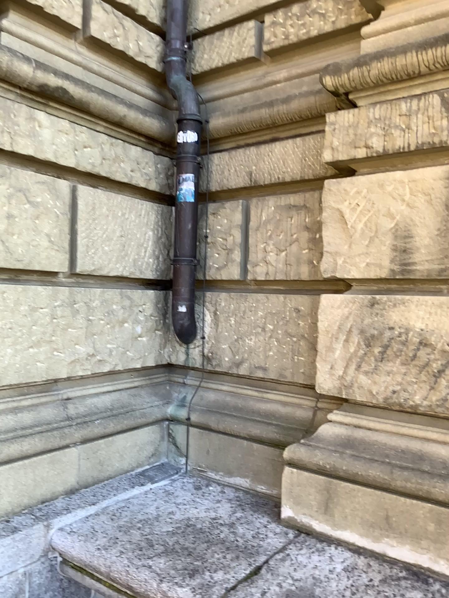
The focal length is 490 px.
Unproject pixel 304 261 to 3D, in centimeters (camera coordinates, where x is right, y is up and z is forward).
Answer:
(40, 15, 244)

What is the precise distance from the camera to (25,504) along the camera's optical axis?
6.96 feet

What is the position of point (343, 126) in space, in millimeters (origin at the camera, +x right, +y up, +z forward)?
(520, 720, 2139)

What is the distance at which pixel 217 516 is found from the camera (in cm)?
218

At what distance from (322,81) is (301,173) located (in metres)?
0.44

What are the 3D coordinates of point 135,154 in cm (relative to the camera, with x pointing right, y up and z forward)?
(-49, 77, 274)

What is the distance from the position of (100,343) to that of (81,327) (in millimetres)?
152

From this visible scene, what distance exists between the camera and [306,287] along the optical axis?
8.07ft

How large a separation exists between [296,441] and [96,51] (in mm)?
2283

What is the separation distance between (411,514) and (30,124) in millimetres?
2239

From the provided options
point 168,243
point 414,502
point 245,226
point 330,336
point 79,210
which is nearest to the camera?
point 414,502

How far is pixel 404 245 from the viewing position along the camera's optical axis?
198cm

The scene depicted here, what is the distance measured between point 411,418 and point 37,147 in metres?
1.98

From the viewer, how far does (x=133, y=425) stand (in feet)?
8.54

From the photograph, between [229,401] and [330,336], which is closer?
[330,336]

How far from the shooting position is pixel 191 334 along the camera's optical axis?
2.88 meters

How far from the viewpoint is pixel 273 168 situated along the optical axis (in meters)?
2.59

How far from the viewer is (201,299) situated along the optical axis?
2.84 metres

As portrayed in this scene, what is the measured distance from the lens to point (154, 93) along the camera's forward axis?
300 centimetres

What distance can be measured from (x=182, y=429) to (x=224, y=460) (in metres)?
0.33

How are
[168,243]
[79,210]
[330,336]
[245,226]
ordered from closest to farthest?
[330,336] < [79,210] < [245,226] < [168,243]

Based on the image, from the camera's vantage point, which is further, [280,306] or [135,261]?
[135,261]
